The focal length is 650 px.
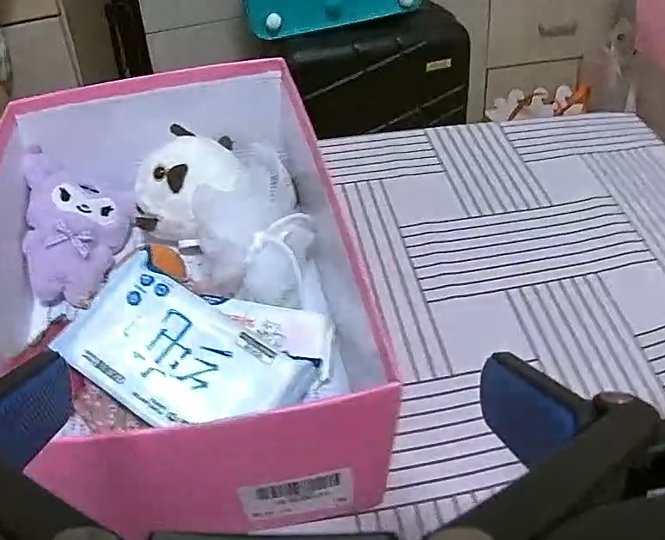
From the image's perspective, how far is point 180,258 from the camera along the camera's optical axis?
0.390 m

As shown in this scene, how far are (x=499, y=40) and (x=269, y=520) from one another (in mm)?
1186

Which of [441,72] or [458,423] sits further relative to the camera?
[441,72]

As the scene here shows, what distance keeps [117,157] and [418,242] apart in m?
0.222

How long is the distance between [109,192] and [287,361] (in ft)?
0.669

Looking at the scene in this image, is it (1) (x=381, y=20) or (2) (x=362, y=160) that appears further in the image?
(1) (x=381, y=20)

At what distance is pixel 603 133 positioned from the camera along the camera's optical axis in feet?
1.756

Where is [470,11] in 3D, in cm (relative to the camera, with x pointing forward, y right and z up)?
(118.0, 28.3, 50.5)

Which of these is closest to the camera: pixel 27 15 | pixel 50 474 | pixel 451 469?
pixel 50 474

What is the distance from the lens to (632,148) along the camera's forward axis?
516 millimetres

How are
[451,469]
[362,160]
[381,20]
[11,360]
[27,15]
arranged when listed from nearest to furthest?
[451,469], [11,360], [362,160], [381,20], [27,15]

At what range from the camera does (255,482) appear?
0.254 metres

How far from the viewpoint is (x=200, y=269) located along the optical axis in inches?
16.66

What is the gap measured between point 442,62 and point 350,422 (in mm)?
877

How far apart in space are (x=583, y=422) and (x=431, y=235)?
356mm

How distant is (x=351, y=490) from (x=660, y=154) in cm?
41.4

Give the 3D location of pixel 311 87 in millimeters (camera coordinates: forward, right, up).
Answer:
(968, -30, 282)

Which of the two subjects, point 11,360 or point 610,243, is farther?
point 610,243

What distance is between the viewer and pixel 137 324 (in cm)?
31.8

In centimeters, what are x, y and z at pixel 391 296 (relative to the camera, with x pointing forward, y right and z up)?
(40.6, 3.7, -1.7)

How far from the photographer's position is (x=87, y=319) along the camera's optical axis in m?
0.318

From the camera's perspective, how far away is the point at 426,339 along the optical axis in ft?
1.244

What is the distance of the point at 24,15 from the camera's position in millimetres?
1071
